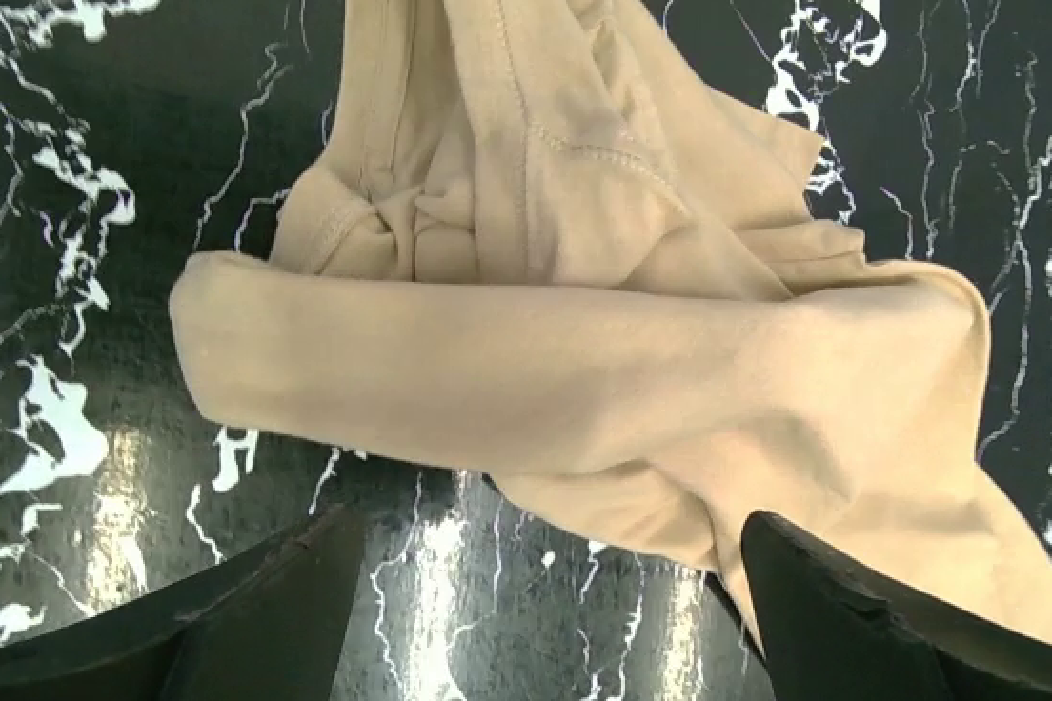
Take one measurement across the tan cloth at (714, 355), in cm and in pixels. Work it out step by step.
True size ≈ 18.9 cm
Edge pixels: (638, 550), (803, 132)
Apparent size = √((803 − 638)² + (550 − 132)²) = 449 px
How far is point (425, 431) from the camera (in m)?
0.21
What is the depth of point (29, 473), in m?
0.23
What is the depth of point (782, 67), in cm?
31.4
